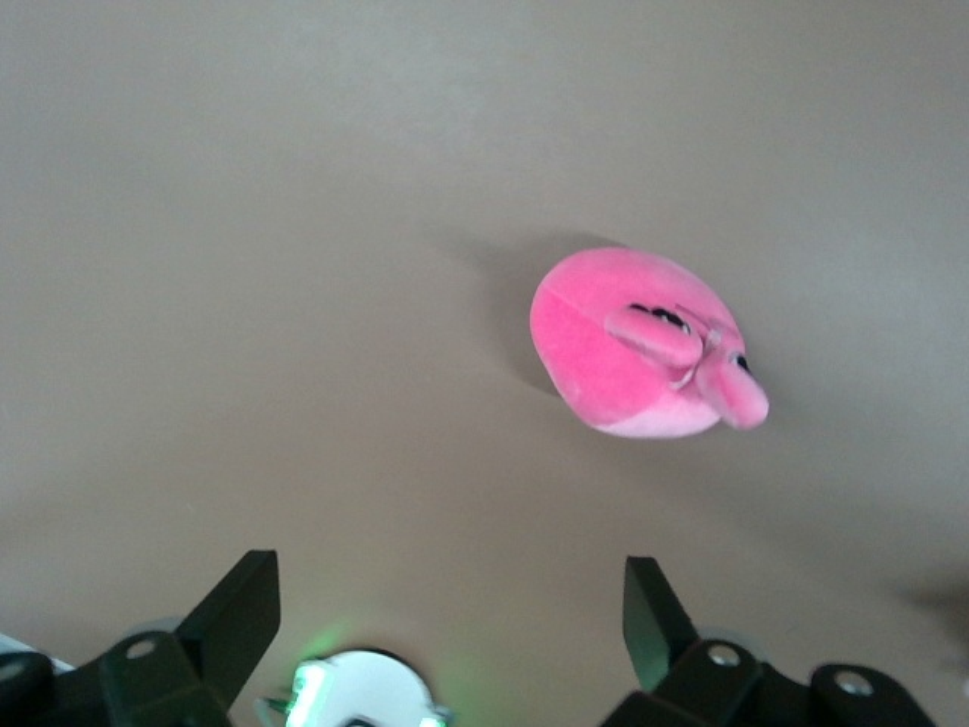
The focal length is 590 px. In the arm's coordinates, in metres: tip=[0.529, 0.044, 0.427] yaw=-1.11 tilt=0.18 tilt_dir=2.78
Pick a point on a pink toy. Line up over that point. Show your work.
Pink toy: pixel (638, 341)
Spot straight below the gripper: (535, 343)
Gap right in the picture ≈ 0.075 m
Gap up in the picture ≈ 0.033 m
Picture right, in the arm's axes = (cos(yaw), sin(yaw)) = (cos(-1.11), sin(-1.11)) = (0.445, -0.896)
Picture up, in the arm's axes = (-sin(yaw), cos(yaw)) = (0.896, 0.445)
Move = gap right × picture right + gap up × picture up = 0.075 × (0.445, -0.896) + 0.033 × (0.896, 0.445) = (0.063, -0.053) m
Target = tip + move = (0.529, 0.044) + (0.063, -0.053) = (0.592, -0.009) m
Length of the move = √(0.063² + (-0.053)²) = 0.082 m
Lined up before the move (within 0.02 m)? 0.082 ≥ 0.02, so no
